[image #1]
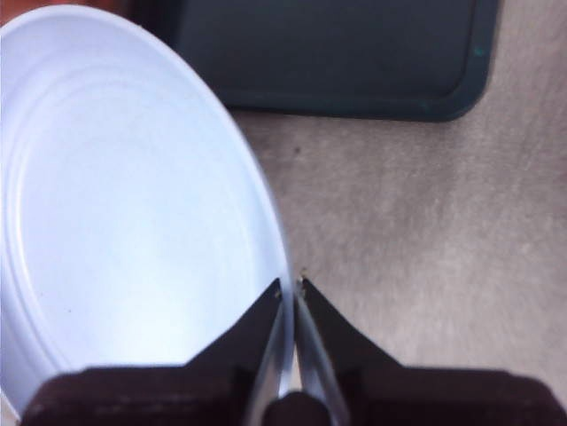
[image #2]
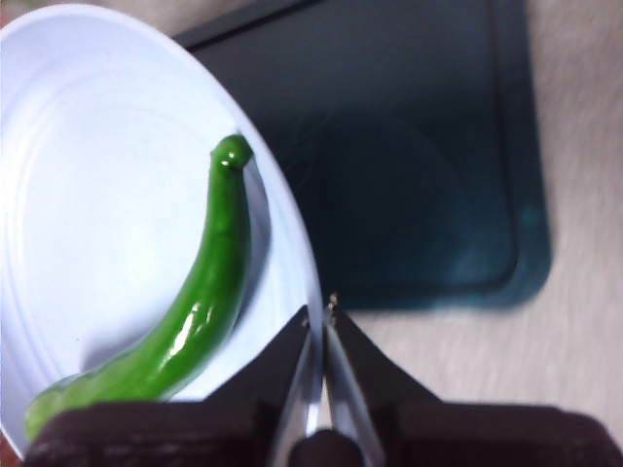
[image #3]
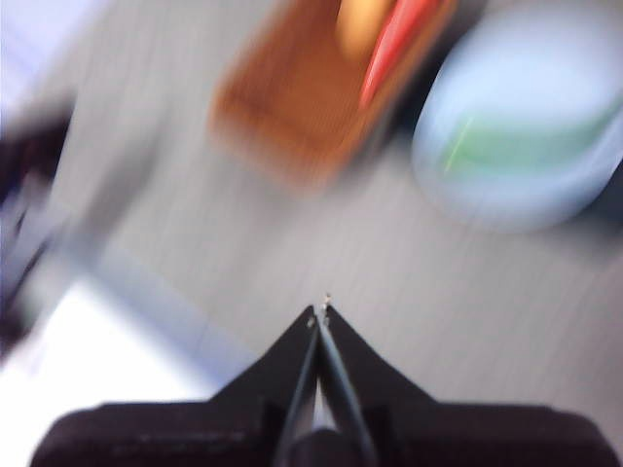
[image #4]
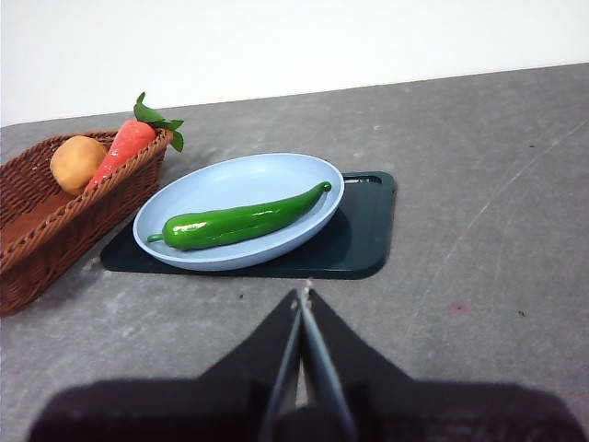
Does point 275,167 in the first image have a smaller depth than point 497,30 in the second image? No.
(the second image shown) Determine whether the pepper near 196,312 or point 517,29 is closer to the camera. The pepper near 196,312.
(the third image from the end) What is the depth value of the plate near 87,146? About 6.8 inches.
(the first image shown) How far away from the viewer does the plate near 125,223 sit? About 6.9 inches.
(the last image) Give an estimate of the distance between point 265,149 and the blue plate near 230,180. About 4.6 inches.
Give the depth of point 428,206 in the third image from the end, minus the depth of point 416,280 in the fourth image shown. -4.2 inches.
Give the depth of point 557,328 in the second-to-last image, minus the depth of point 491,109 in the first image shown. 6.5 inches.
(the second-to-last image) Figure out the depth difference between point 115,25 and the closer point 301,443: About 26.5 inches.
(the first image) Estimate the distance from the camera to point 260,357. About 3.3 inches.
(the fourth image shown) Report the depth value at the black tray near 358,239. About 13.9 inches.
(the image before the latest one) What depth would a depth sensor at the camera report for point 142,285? About 21.3 inches.
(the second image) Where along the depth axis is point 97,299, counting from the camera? About 7.3 inches.
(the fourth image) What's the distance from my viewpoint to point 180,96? About 31.4 inches.
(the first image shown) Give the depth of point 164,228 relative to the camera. About 6.5 inches.
